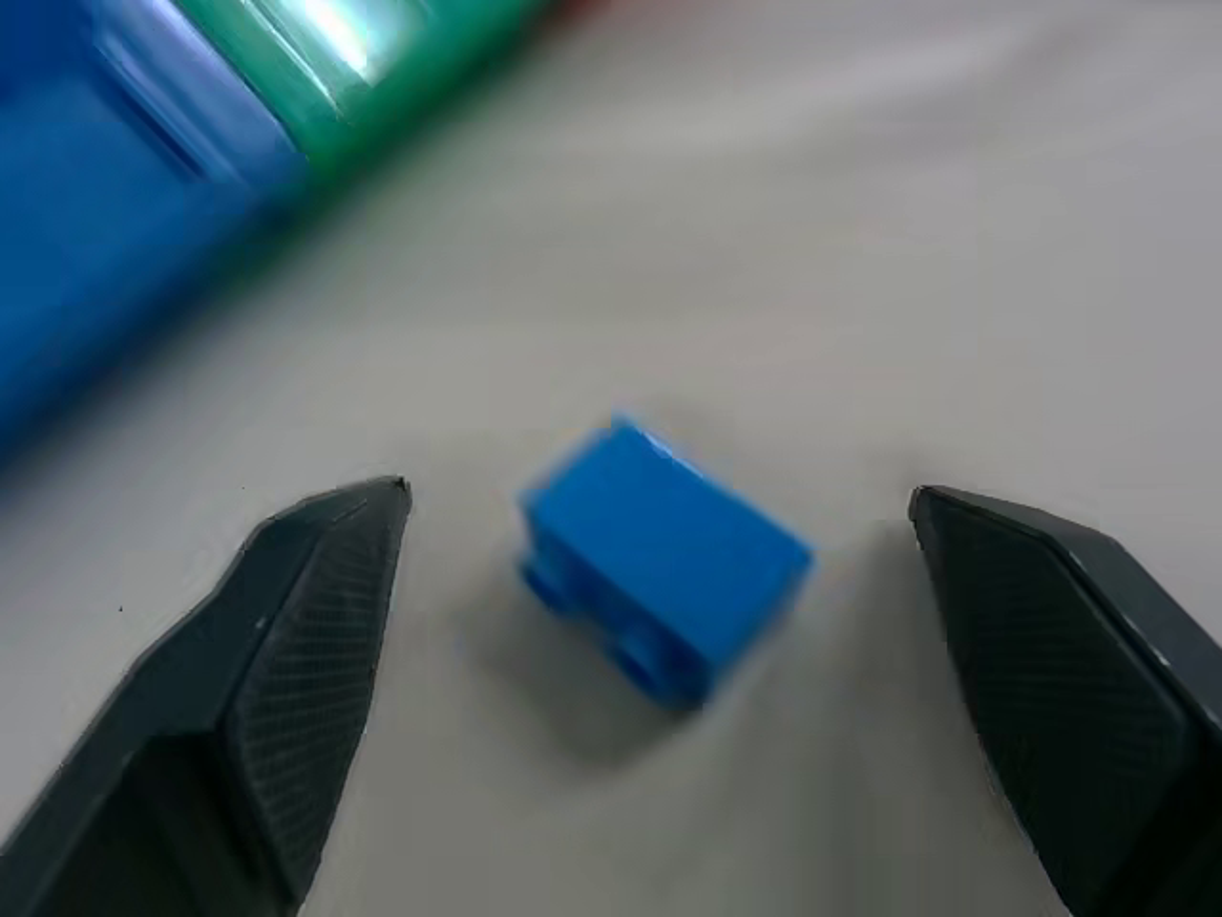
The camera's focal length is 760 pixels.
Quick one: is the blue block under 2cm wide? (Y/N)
N.
